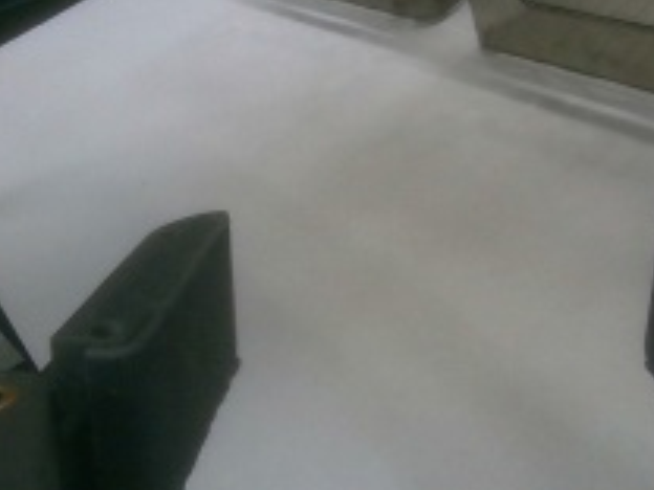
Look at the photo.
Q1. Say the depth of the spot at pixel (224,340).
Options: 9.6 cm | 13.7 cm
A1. 9.6 cm

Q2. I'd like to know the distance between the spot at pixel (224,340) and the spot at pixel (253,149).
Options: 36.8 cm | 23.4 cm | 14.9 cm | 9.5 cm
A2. 23.4 cm

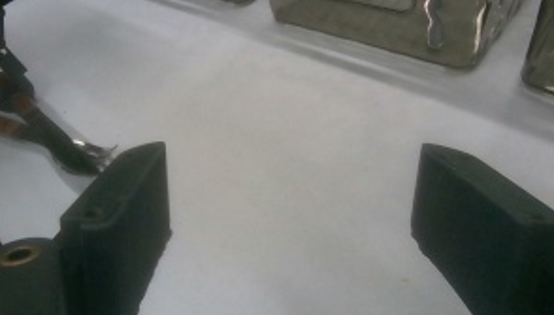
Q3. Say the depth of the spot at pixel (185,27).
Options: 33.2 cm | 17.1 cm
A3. 33.2 cm

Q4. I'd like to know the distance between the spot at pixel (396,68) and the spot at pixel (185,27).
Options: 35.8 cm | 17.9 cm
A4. 17.9 cm

